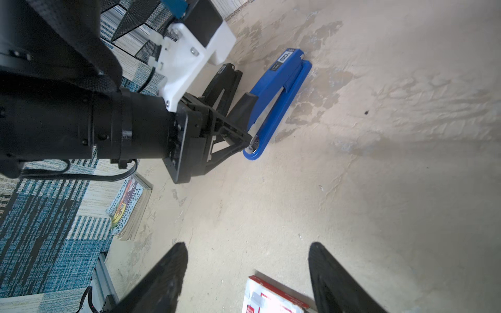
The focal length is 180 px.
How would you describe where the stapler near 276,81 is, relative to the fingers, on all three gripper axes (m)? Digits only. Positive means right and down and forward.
0.040, -0.065, 0.178

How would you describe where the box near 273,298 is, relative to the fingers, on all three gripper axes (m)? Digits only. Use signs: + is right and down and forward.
0.027, 0.111, 0.034

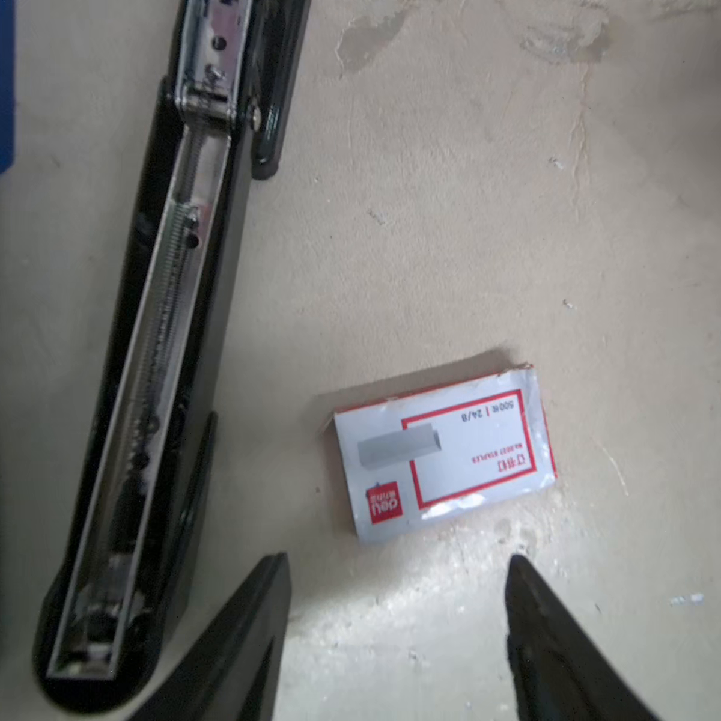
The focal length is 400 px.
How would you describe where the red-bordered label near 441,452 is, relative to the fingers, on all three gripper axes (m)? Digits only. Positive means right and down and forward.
0.017, -0.001, 0.041

